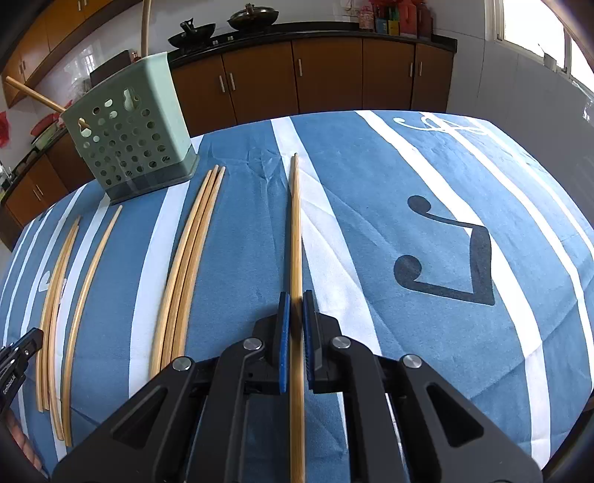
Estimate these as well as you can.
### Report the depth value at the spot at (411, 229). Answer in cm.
15.7 cm.

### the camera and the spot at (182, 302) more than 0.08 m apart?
Yes.

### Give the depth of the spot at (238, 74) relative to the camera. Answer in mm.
969 mm.

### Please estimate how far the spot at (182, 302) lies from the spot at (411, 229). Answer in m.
0.168 m.

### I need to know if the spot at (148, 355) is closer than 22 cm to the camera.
Yes.

